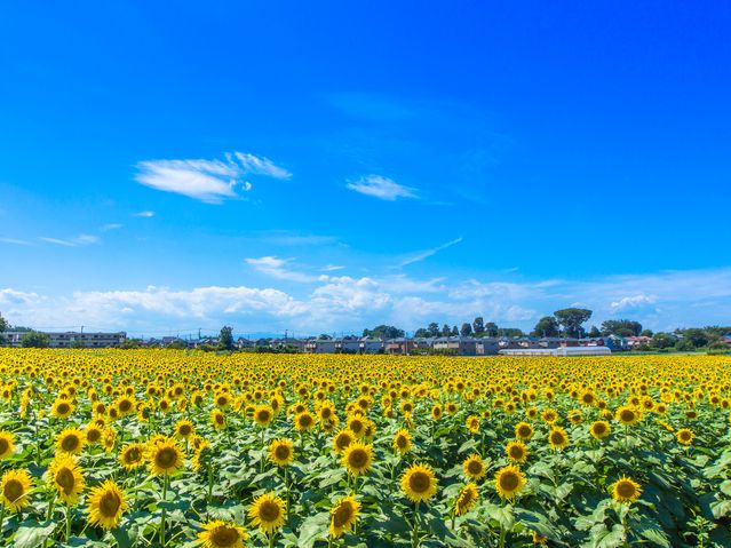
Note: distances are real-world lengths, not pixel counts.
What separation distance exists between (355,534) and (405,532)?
40 centimetres

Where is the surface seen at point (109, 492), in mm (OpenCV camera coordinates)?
(-1701, 1452, 3337)

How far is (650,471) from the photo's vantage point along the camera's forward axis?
5.98 metres

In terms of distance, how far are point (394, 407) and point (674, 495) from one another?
167 inches

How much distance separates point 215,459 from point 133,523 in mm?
2221

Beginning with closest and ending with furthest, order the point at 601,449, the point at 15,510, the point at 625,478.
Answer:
the point at 15,510, the point at 625,478, the point at 601,449

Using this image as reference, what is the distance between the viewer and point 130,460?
14.4 ft

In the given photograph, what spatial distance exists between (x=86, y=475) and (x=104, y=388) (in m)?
5.86

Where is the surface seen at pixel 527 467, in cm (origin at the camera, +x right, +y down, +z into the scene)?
(210, 251, 661)

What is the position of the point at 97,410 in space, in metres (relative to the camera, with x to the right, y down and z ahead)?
(-3.39, 1.73, 6.37)

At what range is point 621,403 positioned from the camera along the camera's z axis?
996 centimetres

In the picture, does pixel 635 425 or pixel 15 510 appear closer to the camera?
pixel 15 510

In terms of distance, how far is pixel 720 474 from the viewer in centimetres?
645

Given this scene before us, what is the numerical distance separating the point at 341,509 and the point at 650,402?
6791mm

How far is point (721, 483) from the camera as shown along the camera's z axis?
20.3 ft

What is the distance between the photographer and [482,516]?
4242mm

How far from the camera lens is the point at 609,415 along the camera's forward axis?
23.5 feet

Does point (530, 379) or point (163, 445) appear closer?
point (163, 445)

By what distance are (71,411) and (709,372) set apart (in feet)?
78.0

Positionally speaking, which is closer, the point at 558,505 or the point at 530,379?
the point at 558,505

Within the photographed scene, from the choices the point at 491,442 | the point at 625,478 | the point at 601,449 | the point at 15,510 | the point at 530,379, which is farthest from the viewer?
the point at 530,379

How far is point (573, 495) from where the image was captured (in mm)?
5613

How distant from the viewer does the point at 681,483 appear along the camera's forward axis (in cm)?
637
